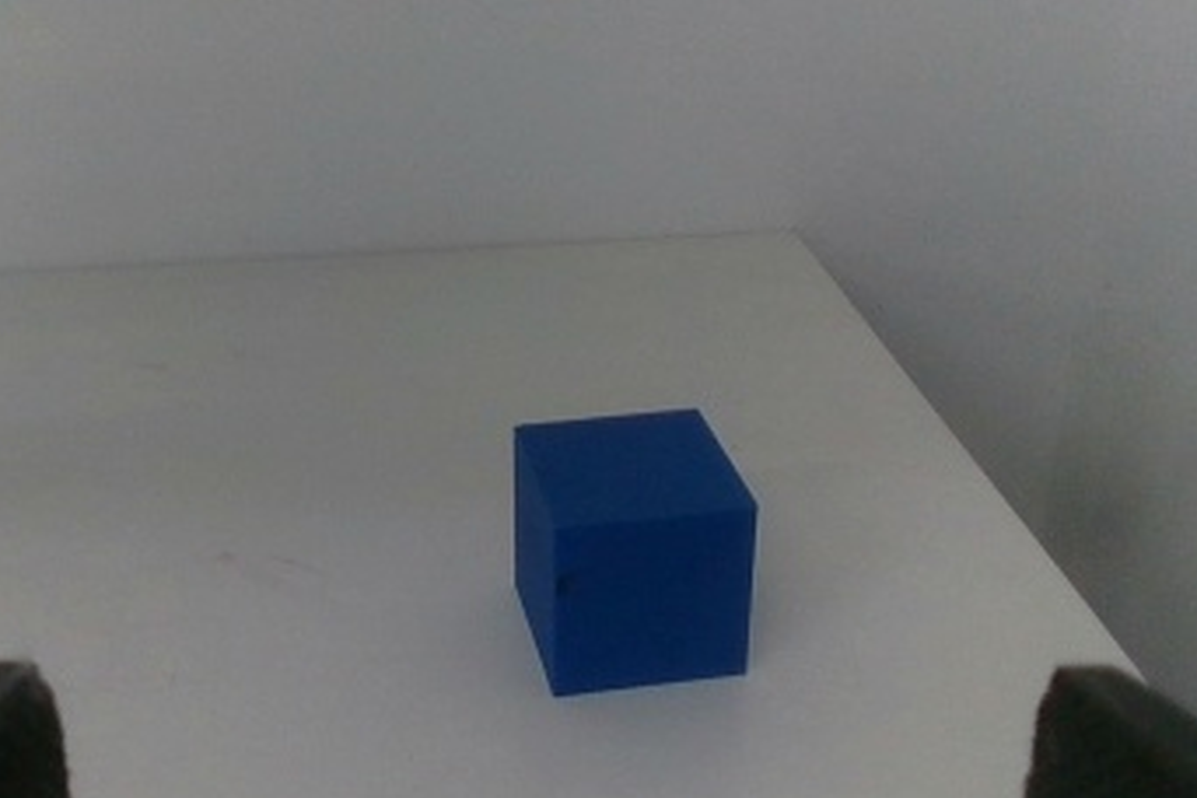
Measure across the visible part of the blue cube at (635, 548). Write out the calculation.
Physical size ≈ 6.8 cm
Endpoints: (623, 419), (648, 684)
Apparent size = √((648 − 623)² + (684 − 419)²) = 266 px
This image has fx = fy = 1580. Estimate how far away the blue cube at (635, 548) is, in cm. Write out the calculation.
Distance = focal length × physical size / apparent size = 1580 × 6.8 / 266 = 40.4 cm
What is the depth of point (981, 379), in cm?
72.9
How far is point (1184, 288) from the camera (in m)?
0.623
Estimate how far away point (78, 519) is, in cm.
47.9
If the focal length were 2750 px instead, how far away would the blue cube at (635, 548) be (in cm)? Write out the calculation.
Distance = focal length × physical size / apparent size = 2750 × 6.8 / 266 = 70.3 cm
